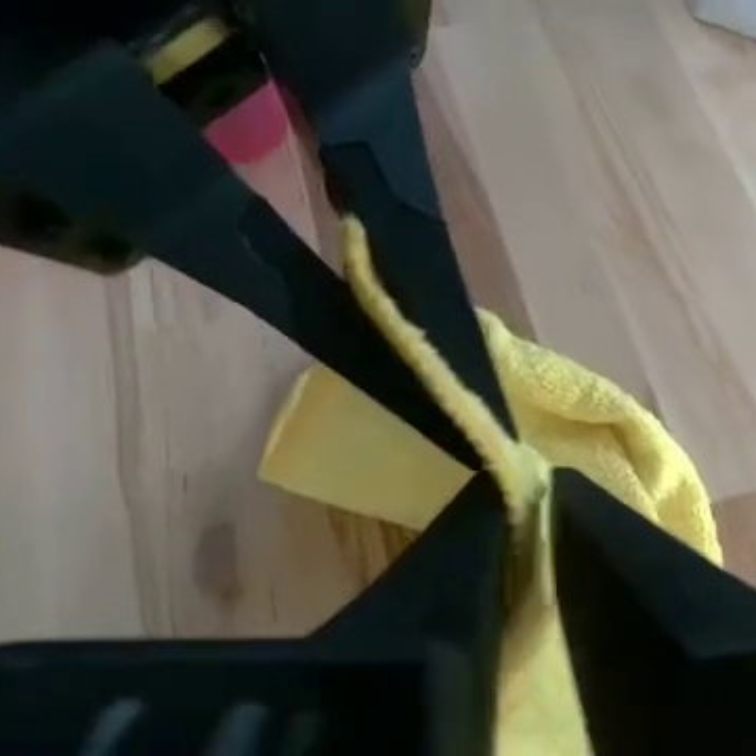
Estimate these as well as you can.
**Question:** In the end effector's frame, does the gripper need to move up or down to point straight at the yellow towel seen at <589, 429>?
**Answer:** Down

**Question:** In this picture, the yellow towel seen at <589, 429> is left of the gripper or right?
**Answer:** right

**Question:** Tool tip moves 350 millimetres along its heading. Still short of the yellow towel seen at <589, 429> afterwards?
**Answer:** No

